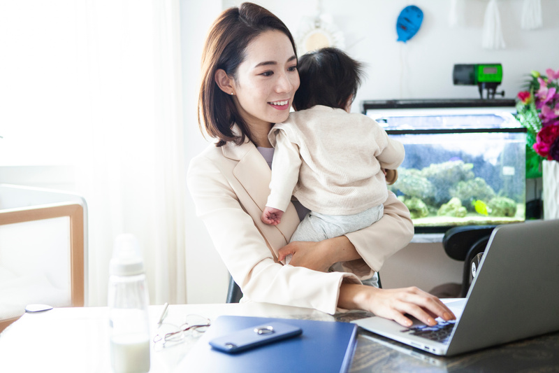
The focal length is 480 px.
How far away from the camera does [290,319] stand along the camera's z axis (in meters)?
0.83

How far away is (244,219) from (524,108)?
201 centimetres

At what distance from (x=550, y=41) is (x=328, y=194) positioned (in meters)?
2.33

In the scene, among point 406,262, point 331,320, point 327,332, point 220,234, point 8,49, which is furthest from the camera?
point 406,262

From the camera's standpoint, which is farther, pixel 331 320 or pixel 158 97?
pixel 158 97

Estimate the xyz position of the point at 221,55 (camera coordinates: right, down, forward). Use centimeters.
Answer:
(-17, -38, 139)

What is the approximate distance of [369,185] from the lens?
1347 millimetres

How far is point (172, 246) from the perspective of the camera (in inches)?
107

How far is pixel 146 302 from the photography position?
674 mm

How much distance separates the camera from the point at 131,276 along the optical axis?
24.7 inches

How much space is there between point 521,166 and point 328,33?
4.27 ft

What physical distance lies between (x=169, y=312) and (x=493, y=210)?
85.5 inches

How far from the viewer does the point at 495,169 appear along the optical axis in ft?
8.52

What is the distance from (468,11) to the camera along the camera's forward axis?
2846 millimetres

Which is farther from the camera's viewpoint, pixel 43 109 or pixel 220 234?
pixel 43 109

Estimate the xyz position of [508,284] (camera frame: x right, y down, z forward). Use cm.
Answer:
(32, 14, 68)

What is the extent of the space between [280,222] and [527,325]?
2.41 ft

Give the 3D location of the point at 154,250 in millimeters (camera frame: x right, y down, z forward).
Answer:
(-685, 353, 2639)

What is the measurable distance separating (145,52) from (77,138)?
22.4 inches

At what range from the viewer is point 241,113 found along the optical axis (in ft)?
4.86

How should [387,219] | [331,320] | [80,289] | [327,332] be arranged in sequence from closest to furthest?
1. [327,332]
2. [331,320]
3. [387,219]
4. [80,289]

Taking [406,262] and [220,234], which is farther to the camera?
[406,262]

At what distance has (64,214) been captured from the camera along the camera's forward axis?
64.2 inches
